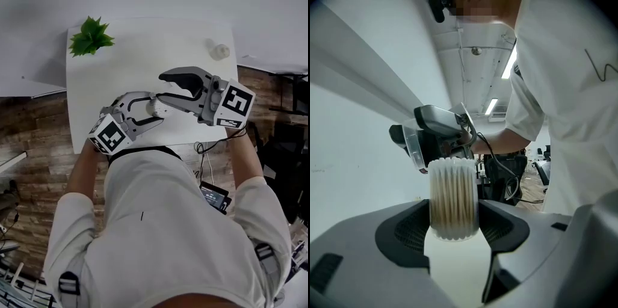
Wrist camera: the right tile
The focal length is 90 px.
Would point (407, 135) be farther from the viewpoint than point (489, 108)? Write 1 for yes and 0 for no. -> 0
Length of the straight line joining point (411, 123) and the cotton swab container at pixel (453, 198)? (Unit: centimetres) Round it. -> 9
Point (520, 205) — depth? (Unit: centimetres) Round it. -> 162
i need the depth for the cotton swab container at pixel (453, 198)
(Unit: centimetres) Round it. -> 9
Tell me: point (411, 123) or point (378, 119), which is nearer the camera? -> point (411, 123)
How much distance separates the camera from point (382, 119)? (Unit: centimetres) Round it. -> 39
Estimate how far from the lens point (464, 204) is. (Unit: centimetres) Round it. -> 9
